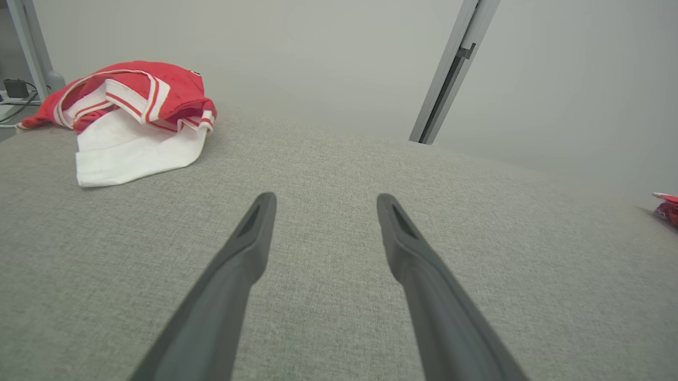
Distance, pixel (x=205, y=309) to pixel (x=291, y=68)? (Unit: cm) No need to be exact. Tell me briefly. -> 67 cm
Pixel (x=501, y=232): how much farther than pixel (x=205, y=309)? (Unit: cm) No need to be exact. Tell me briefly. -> 20 cm.
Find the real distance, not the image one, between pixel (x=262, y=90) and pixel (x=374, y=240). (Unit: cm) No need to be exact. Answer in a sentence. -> That's roughly 58 cm.
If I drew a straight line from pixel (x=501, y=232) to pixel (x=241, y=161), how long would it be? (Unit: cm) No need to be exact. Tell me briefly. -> Roughly 27 cm in a straight line.
